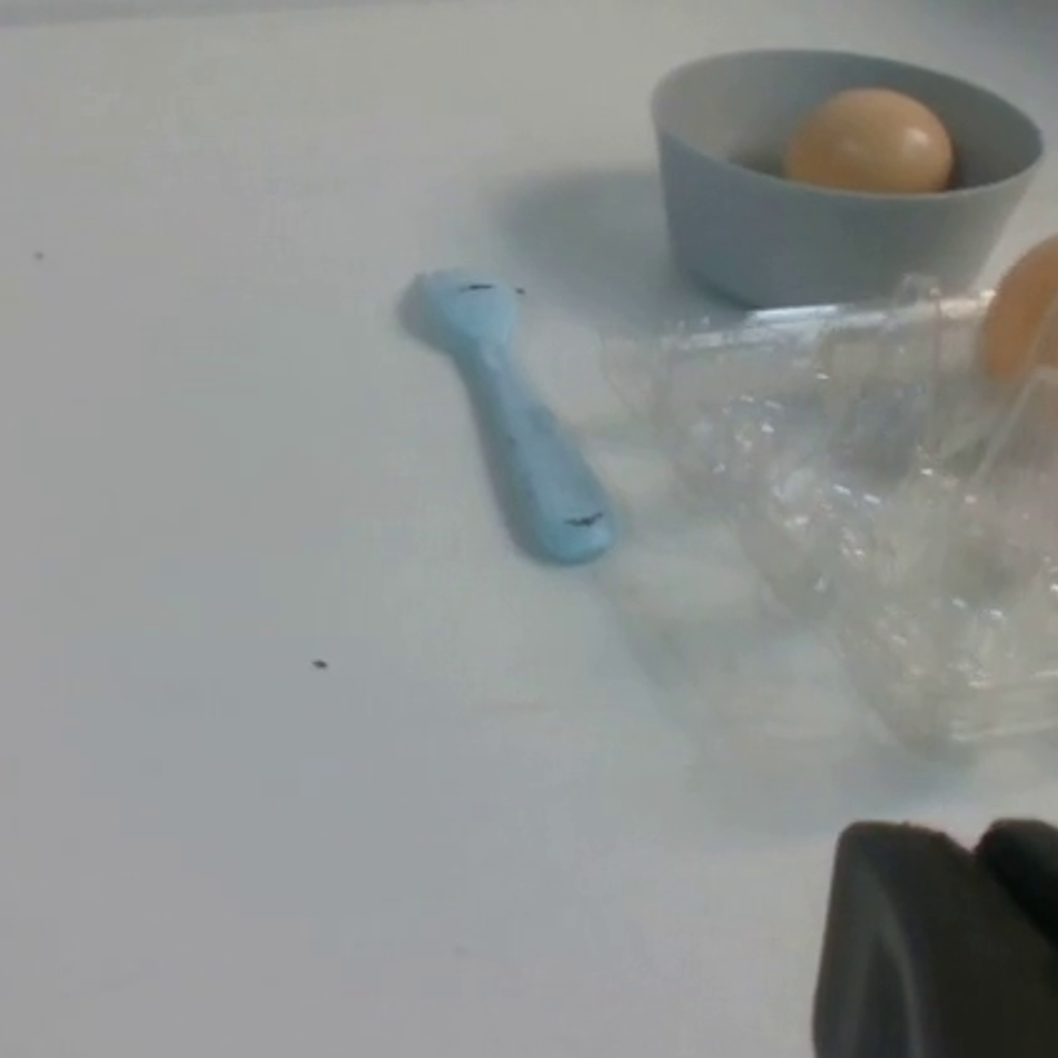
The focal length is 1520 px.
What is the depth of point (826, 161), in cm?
49.0
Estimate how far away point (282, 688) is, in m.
0.35
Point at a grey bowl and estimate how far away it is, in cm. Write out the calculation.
Location: (763, 239)
Opposite edges: (663, 178), (1031, 178)
Span in pixels = 1031 - 663 = 368 px
Real span ~ 11.0 cm
Distance from the camera = focal length * real span / span in pixels = 1520 * 11.0 / 368 = 45.4 cm
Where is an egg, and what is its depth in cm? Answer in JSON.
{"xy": [868, 139], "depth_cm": 48.3}
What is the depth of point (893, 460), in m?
0.42
